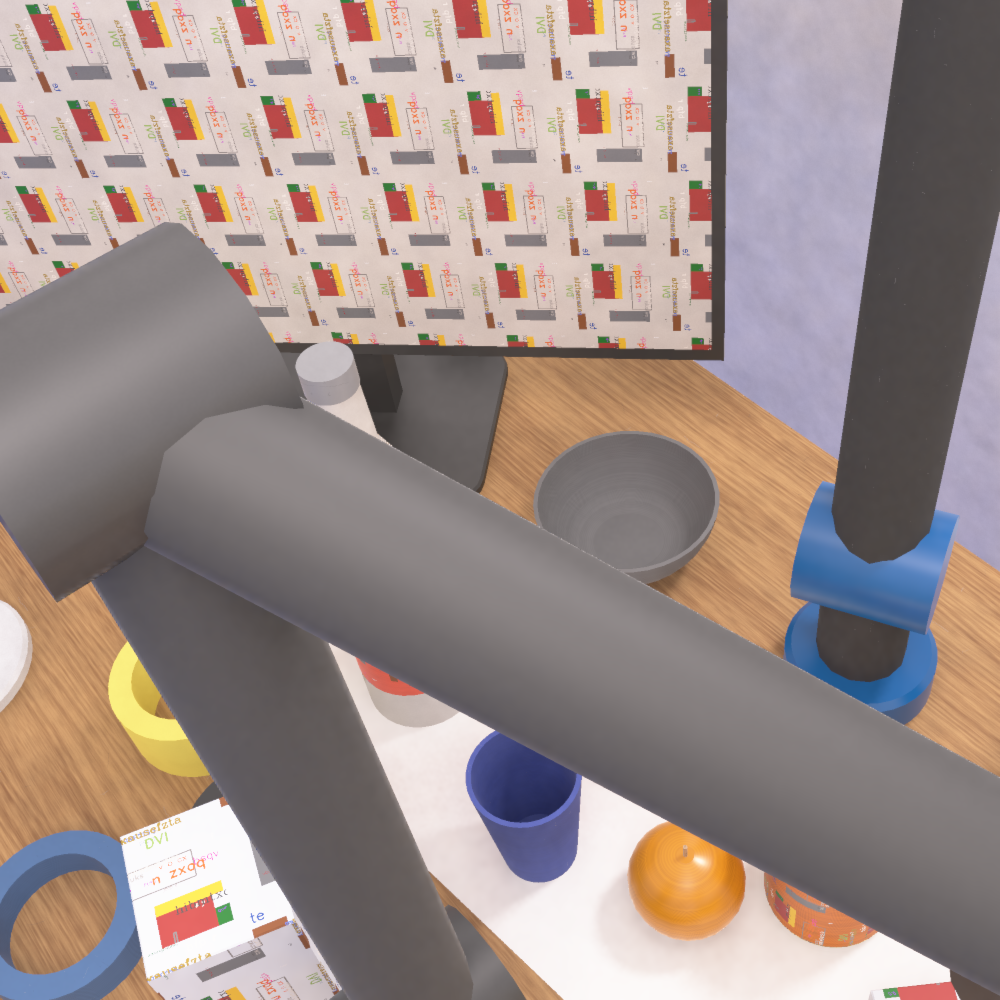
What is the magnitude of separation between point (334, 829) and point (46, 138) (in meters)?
0.63

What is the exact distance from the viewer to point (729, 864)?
0.72 metres

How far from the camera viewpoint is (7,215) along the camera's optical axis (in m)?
0.93

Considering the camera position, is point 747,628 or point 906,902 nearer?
point 906,902

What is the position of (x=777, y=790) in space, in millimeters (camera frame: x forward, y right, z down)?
(311, 67, 70)

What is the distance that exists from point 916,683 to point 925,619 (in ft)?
0.32

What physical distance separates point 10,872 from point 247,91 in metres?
0.51

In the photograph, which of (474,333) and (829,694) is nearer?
(829,694)

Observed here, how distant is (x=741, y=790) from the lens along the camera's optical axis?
1.021ft

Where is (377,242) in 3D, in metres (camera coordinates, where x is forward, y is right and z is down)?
(0.899, -0.085, -0.179)

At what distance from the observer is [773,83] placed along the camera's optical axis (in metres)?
1.23

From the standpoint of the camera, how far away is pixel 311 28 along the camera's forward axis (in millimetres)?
779

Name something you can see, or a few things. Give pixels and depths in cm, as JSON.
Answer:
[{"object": "box", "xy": [217, 914], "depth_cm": 59.3}, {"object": "cup", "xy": [523, 798], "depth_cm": 79.5}]

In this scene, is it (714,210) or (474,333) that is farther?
(474,333)

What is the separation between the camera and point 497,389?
3.445 ft

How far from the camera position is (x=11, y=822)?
0.86 metres

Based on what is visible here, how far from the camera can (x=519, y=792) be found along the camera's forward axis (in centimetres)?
79.0

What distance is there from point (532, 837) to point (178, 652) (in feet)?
1.36
